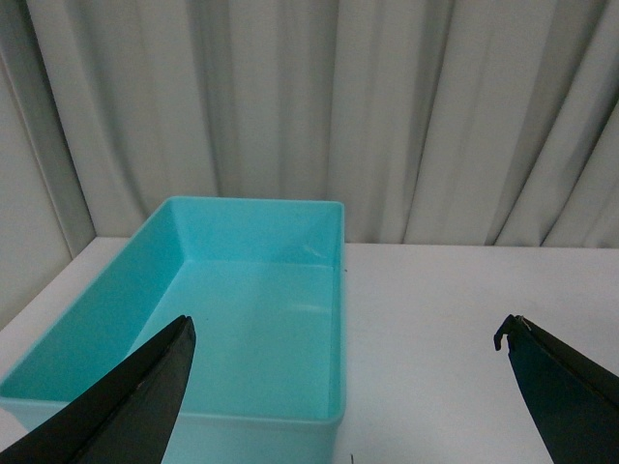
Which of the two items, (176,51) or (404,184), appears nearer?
(176,51)

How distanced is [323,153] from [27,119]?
376 mm

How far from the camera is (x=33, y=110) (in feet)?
1.59

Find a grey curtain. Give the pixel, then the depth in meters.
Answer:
(319, 107), 0.505 meters

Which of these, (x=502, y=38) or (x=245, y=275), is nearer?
(x=502, y=38)

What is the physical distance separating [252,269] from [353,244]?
6.66 inches

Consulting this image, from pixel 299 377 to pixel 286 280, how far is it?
0.16 meters

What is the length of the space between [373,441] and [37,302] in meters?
0.45

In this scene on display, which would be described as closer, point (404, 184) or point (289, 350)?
point (289, 350)

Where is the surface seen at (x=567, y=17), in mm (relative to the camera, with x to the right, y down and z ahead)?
(296, -252, 439)

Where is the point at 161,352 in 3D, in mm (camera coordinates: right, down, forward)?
(-32, 24, 82)

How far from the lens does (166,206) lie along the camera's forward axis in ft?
1.67

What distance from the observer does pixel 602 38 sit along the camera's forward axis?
1.416 feet

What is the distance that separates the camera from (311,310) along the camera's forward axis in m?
0.48

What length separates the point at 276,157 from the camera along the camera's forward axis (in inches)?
21.21

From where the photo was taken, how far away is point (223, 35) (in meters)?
0.46

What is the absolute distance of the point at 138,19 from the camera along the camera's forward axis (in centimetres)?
45.2

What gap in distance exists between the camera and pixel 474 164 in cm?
52.6

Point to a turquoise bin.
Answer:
(291, 417)
